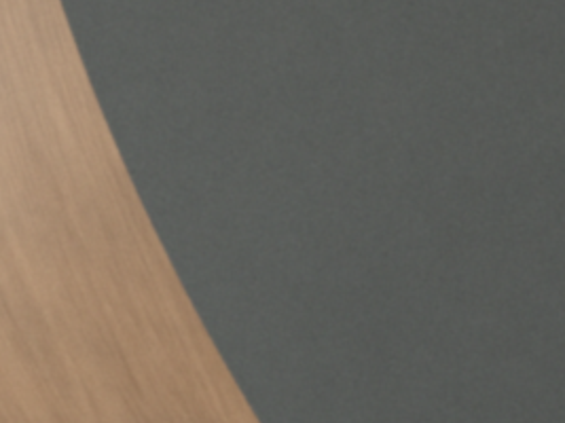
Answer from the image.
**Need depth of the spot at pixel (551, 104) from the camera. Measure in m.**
0.166

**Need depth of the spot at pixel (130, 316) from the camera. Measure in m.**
0.228

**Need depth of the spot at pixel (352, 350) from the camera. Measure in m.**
0.214

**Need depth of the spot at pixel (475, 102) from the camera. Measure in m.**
0.171

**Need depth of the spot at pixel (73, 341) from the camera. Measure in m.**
0.240

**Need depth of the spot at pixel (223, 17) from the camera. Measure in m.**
0.177

